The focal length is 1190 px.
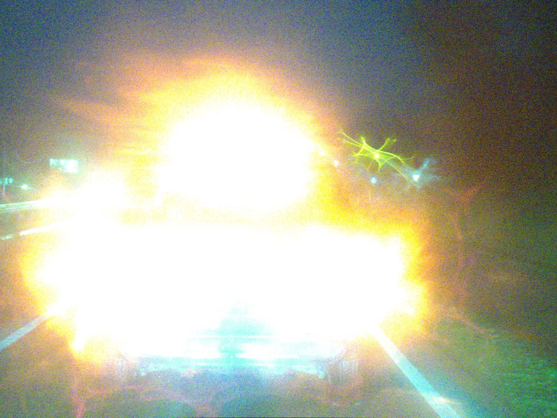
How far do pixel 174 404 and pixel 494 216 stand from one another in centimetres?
2973

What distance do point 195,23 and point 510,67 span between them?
35042 mm

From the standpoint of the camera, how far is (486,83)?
42.7m

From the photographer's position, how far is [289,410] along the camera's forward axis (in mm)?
7468

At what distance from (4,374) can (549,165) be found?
26.4m

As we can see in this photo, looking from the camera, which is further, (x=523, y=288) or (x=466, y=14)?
(x=466, y=14)

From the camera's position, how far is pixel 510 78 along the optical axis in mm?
41181

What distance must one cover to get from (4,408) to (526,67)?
115ft

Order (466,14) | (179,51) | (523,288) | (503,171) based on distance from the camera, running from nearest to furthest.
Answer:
(179,51) < (523,288) < (503,171) < (466,14)

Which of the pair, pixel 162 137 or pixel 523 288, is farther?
pixel 523 288

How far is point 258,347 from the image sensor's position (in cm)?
715

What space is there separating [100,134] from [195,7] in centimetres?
97

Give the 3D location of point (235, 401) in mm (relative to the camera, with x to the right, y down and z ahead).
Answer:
(-255, 1145, 7158)

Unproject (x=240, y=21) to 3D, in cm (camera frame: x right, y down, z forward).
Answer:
(-23, -112, 717)

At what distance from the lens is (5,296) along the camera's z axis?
15554mm

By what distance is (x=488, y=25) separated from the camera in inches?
1656

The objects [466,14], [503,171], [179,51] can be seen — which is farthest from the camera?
[466,14]

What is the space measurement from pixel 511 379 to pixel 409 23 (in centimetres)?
3632

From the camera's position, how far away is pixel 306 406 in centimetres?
760

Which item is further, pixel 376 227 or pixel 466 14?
pixel 466 14

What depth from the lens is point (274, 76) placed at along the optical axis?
24.0ft

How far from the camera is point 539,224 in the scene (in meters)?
31.2

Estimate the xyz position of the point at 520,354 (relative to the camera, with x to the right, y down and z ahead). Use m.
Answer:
(2.01, 1.20, 9.93)
